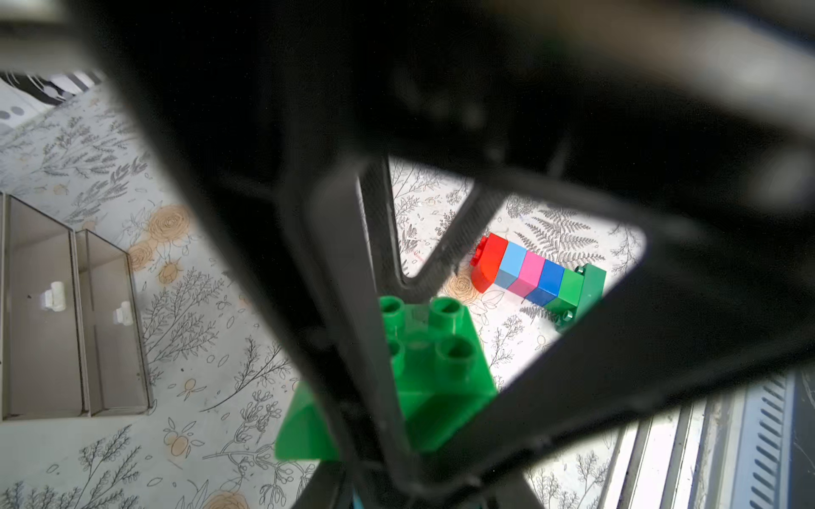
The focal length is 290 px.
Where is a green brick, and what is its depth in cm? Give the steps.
Pixel: (564, 303)
Edges: (556, 313), (579, 274)
Apparent size = sqrt((579 - 556)**2 + (313 - 274)**2) = 45 px
Actual size ~ 4.1 cm
Depth = focal length * actual size / apparent size = 290 * 4.1 / 45 = 26.4 cm
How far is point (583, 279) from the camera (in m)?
0.276
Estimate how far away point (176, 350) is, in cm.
25.5
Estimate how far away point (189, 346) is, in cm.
25.7
